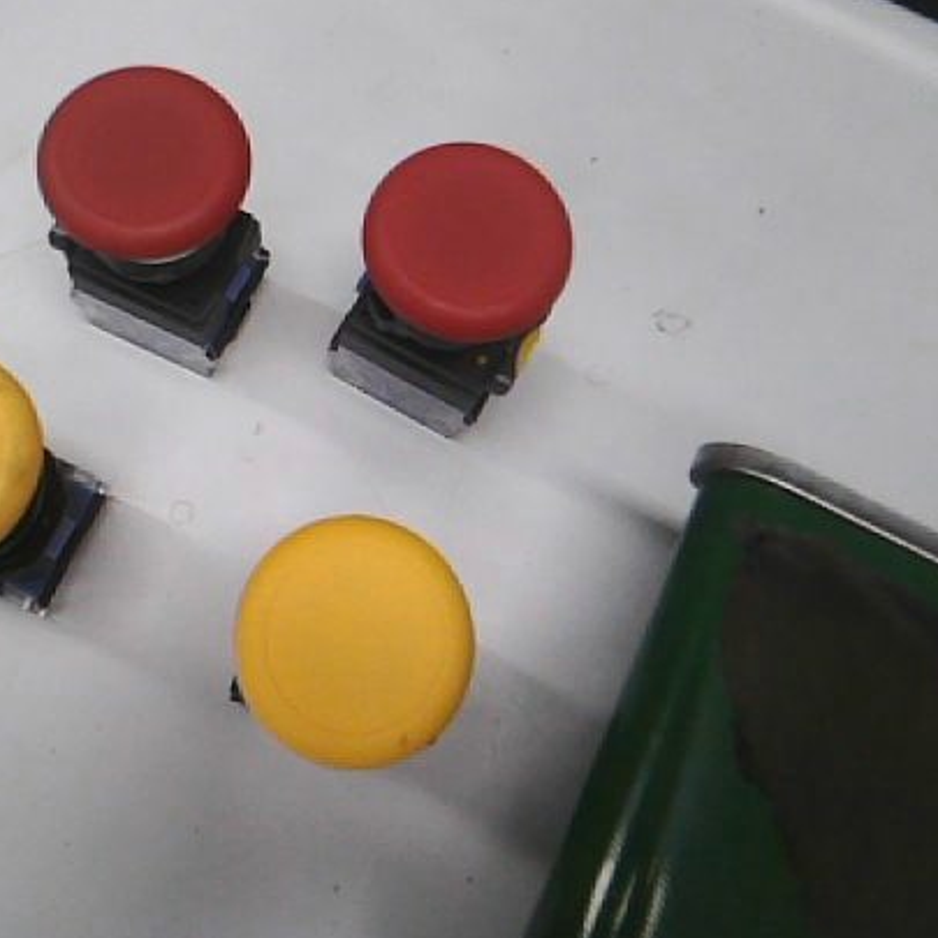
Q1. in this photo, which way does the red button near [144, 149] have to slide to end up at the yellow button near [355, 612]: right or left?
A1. right

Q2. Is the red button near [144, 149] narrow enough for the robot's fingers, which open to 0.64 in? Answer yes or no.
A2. no

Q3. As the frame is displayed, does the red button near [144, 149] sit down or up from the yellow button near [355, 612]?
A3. up

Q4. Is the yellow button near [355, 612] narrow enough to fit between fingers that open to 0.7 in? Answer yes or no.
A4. no

